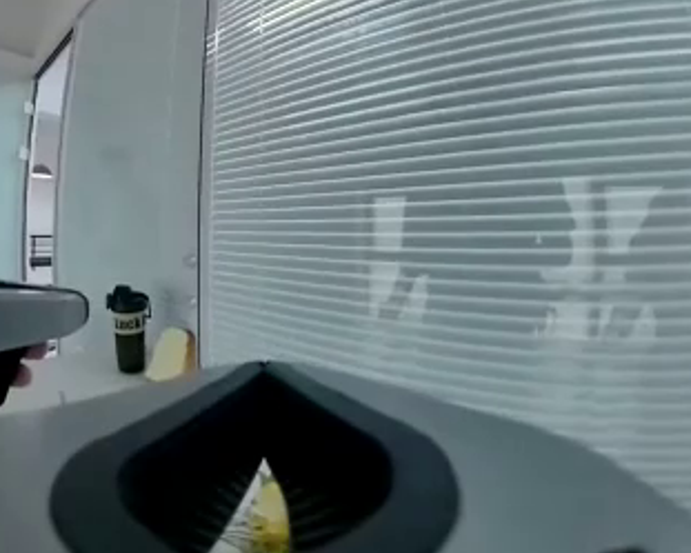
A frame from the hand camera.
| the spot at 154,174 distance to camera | 763 mm |
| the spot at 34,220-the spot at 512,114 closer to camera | the spot at 512,114 |
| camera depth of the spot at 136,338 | 693 mm |
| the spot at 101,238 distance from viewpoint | 934 mm |
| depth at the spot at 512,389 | 467 mm |
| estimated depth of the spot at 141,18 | 752 mm |
